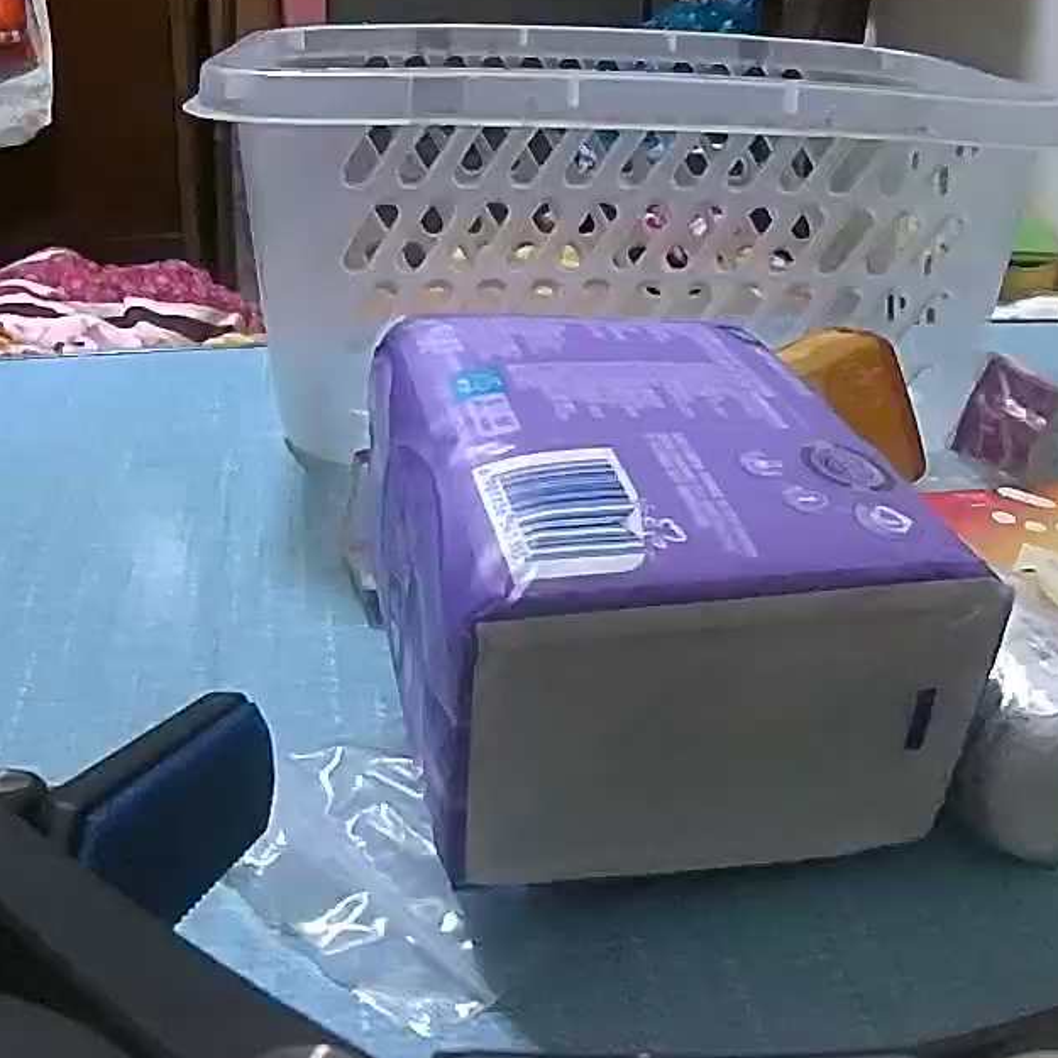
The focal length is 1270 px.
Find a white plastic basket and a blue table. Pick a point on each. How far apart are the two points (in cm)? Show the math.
White plastic basket: at (622, 200), depth: about 37.7 cm
Blue table: at (80, 556), depth: about 33.9 cm
Offset across the image: about 18.9 cm
Depth offset = 37.7 - 33.9 = 3.8 cm
Straight-line distance = sqrt(offset across the image^2 + depth offset^2) = sqrt(18.9^2 + 3.8^2) = 19.3 cm
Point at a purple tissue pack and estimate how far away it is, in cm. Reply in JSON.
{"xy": [676, 573], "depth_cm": 19.9}
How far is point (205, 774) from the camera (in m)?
0.12
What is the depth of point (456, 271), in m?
0.38
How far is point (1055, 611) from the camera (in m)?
0.28
